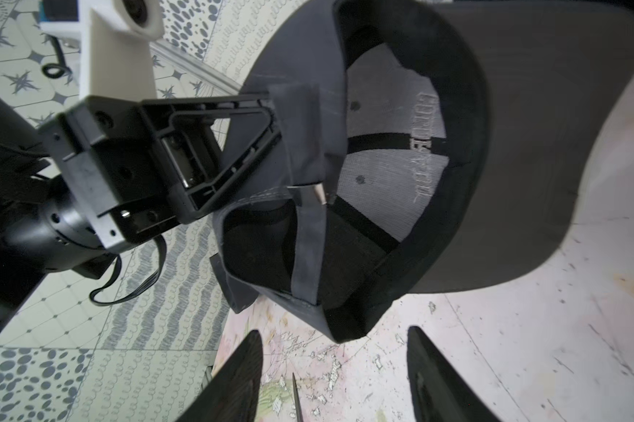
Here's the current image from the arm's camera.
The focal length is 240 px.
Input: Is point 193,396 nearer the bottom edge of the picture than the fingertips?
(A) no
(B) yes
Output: B
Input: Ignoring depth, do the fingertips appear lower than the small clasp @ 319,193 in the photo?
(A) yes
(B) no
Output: A
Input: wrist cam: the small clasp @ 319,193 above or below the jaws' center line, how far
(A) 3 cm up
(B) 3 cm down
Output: A
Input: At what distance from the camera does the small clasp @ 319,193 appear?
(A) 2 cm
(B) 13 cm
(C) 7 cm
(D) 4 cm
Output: B
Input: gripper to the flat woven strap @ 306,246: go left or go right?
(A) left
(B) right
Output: A
